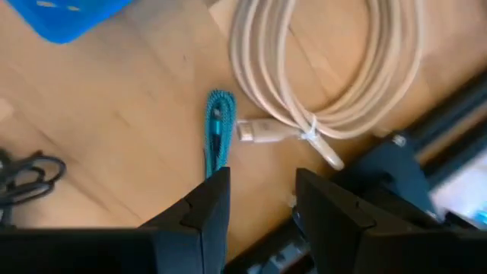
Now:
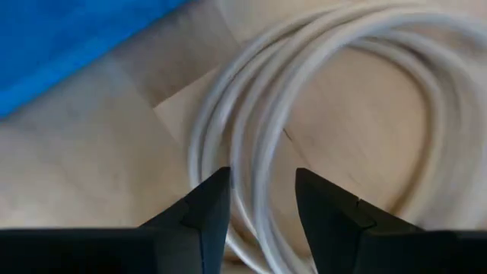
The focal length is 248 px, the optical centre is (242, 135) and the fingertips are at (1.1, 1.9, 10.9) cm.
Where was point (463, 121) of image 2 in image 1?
[393, 33]
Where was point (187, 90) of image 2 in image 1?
out of view
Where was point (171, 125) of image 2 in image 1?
[219, 22]
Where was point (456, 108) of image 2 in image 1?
[388, 22]
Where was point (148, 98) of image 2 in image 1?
[204, 1]
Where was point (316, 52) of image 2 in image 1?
out of view
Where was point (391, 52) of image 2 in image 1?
out of view
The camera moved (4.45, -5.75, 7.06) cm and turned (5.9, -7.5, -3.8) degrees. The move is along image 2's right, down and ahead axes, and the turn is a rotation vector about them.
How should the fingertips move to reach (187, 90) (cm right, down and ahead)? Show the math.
Same point in image 1: out of view, so can't triangulate
Estimated depth ≈ 11.0 cm
Right of the camera = (x - centre x) * depth / focal length = (187 - 242) * 11.0 / 248 = -2.4 cm
Down from the camera = (y - centre y) * depth / focal length = (90 - 135) * 11.0 / 248 = -2.0 cm
From the fingertips = (right, down, depth) - fingertips = (-2.4, -2.0, 11.0) - (1.1, 1.9, 10.9) = (-3.5, -3.9, 0.1) cm
Between the fingers? no
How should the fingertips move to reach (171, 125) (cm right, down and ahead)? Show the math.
Same point in image 1: (219, 22)
Lens distortion: small
Without the rotation = (219, 22) rotated by (-5.9, 7.5, 3.8) degrees = (258, 52)
Disparity in x = 258 - 171 = 87 px
Pixels from centre = 258 - 242 = 16 px
Depth = (focal length * move right - pixels from centre * move ahead) / disparity = (248 * 4.45 - 16 * 7.06) / 87 = (1103.6 - 112.96) / 87 = 990.64 / 87 = 11.4 cm
Right of the camera = (x - centre x) * depth / focal length = (171 - 242) * 11.4 / 248 = -3.3 cm
Down from the camera = (y - centre y) * depth / focal length = (125 - 135) * 11.4 / 248 = -0.5 cm
From the fingertips = (right, down, depth) - fingertips = (-3.3, -0.5, 11.4) - (1.1, 1.9, 10.9) = (-4.4, -2.4, 0.5) cm
Between the fingers? no
